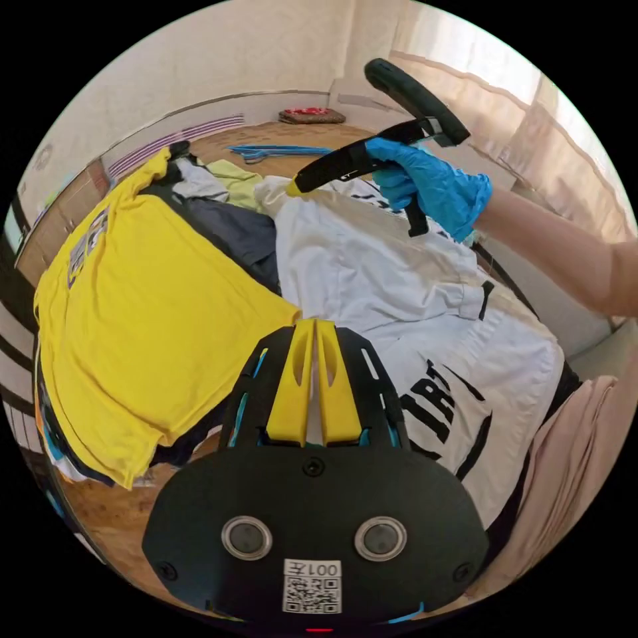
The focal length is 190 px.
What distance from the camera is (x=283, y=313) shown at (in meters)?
0.21

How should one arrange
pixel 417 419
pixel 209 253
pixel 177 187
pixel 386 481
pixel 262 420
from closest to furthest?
pixel 386 481 < pixel 262 420 < pixel 417 419 < pixel 209 253 < pixel 177 187

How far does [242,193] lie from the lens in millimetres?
333

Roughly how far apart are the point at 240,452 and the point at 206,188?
48.4 cm

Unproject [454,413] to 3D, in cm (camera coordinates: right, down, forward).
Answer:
(12.7, 8.5, 14.2)

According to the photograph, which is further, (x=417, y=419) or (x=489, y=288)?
(x=489, y=288)

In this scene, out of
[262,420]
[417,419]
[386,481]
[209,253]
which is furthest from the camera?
[209,253]

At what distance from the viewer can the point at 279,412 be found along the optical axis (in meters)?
0.07

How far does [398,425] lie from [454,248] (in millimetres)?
341

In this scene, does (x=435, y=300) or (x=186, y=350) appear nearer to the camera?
(x=186, y=350)

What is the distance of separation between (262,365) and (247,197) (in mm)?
388

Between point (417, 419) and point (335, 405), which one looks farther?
point (417, 419)

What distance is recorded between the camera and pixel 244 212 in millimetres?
286

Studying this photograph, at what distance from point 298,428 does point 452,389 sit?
0.18 meters

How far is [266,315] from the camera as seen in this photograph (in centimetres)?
20.8

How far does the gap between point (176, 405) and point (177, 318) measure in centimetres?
9.9

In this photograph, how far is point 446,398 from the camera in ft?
0.51

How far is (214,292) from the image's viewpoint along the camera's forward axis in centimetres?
19.9

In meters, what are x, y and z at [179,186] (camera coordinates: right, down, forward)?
(-0.311, -0.301, 0.270)

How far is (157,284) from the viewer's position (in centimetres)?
18.3

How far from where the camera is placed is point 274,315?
0.21 meters

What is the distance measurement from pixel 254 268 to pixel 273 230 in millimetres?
89

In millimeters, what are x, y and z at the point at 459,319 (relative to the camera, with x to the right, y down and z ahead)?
(197, -7, 227)
